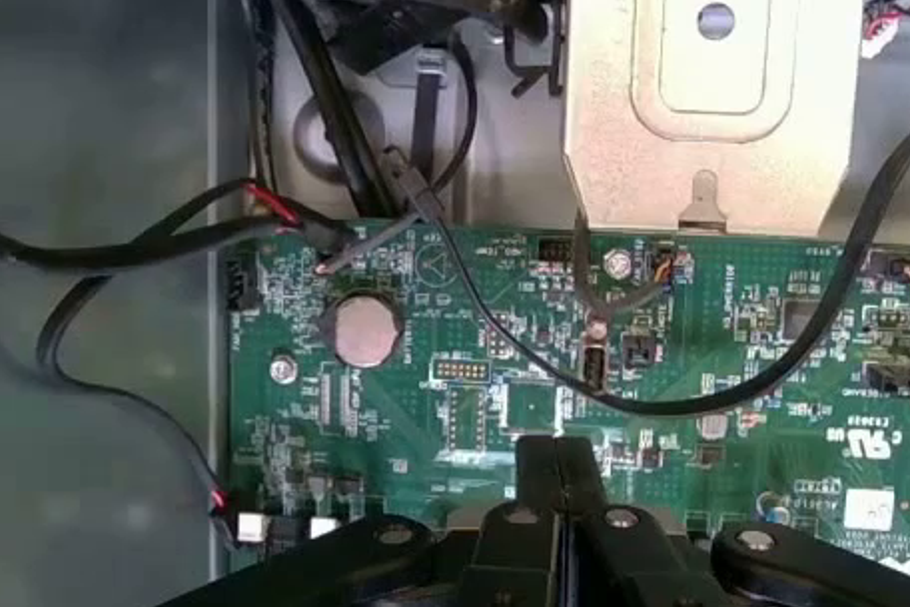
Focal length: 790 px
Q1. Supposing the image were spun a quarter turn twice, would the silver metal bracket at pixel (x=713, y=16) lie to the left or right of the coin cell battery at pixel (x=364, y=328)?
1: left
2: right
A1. 1

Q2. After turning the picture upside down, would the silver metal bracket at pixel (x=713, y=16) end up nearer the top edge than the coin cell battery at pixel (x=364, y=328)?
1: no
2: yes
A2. 1

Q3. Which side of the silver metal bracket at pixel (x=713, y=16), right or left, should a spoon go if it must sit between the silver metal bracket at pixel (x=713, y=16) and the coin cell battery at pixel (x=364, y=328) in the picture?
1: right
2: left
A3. 2

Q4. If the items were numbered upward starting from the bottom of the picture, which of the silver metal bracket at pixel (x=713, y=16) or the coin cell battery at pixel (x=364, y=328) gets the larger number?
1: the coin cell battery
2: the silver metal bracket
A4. 2

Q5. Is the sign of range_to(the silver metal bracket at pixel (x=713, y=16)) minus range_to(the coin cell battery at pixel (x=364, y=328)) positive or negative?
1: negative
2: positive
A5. 1

